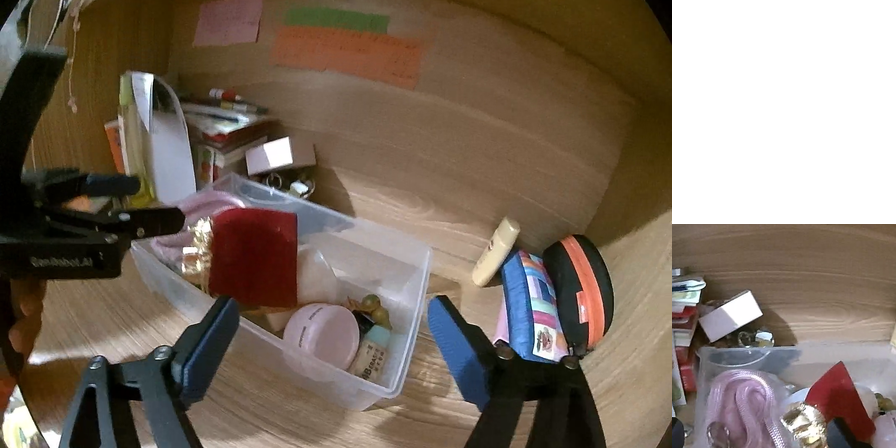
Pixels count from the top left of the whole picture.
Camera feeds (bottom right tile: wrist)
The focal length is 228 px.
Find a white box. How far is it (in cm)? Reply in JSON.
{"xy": [730, 315], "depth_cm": 26.1}
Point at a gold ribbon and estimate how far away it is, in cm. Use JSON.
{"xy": [811, 433], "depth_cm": 14.6}
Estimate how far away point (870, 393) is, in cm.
21.6
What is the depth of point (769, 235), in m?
0.27
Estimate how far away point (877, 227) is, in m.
0.27
